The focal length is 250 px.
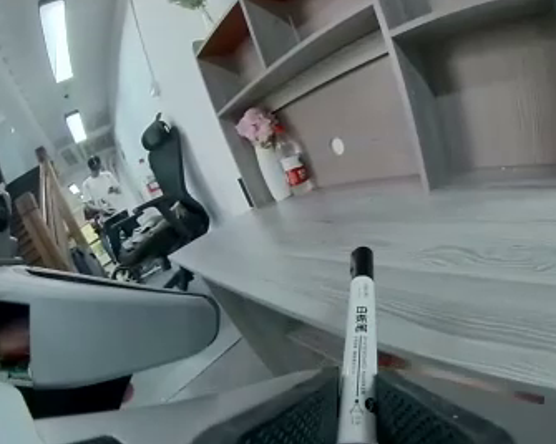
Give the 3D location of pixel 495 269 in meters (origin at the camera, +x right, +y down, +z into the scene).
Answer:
(0.172, 0.036, 0.149)

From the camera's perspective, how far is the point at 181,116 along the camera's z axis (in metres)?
1.46

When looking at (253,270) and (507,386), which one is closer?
(507,386)

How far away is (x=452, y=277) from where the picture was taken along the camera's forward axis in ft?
0.55

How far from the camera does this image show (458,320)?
0.13m

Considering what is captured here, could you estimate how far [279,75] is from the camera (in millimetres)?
595

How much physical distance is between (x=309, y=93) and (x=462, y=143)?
16.75 inches

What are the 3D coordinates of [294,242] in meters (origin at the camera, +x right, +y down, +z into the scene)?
(0.026, 0.033, 0.409)

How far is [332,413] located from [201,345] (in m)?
0.07

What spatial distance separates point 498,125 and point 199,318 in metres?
0.52

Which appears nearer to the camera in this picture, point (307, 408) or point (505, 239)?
point (307, 408)

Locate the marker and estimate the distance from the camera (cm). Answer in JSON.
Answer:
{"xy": [357, 353], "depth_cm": 10.6}

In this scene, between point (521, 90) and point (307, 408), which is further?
point (521, 90)

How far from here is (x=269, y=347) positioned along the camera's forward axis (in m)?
0.87

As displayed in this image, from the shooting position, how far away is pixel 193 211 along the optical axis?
162.6 cm

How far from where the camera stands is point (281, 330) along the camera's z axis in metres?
0.90

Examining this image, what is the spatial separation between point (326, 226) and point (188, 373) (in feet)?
3.03

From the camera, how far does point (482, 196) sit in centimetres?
27.7
